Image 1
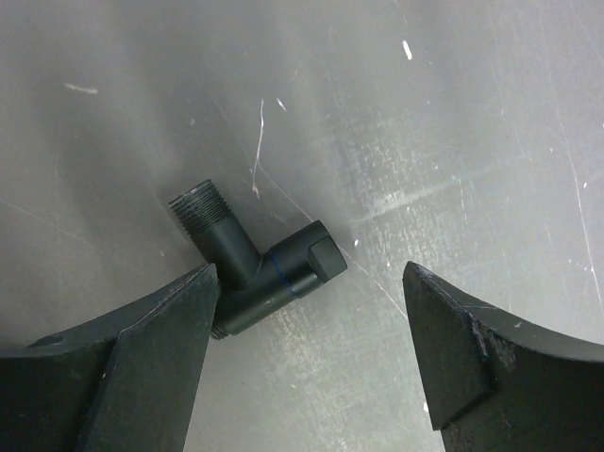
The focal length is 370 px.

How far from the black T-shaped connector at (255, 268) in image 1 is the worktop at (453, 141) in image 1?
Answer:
Approx. 10.9 cm.
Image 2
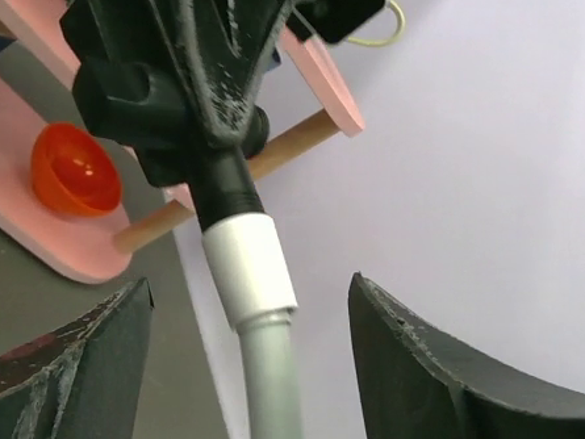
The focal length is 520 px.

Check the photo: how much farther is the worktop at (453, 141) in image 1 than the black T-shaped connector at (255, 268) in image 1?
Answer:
Approx. 2.5 cm.
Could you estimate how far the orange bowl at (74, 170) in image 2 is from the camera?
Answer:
Approx. 56.9 cm.
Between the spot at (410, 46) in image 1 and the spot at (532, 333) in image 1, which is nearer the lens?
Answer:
The spot at (532, 333) in image 1.
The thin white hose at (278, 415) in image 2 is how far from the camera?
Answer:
Approx. 14.1 cm.
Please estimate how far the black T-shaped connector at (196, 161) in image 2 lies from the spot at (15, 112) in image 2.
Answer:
Approx. 52.1 cm.
